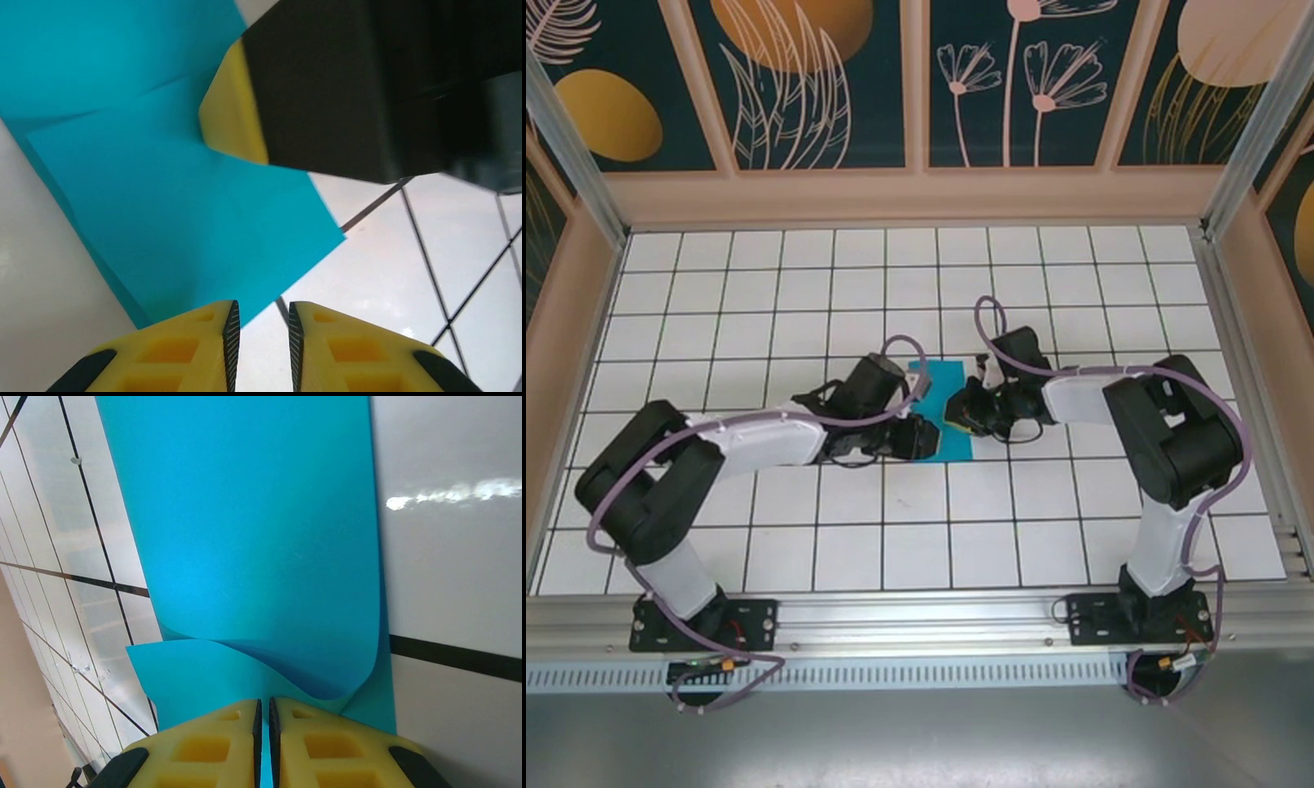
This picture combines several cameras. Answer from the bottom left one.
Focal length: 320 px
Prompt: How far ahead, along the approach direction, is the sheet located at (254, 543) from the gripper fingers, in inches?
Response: 0.4 inches

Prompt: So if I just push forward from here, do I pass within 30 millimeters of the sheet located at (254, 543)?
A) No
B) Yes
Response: A

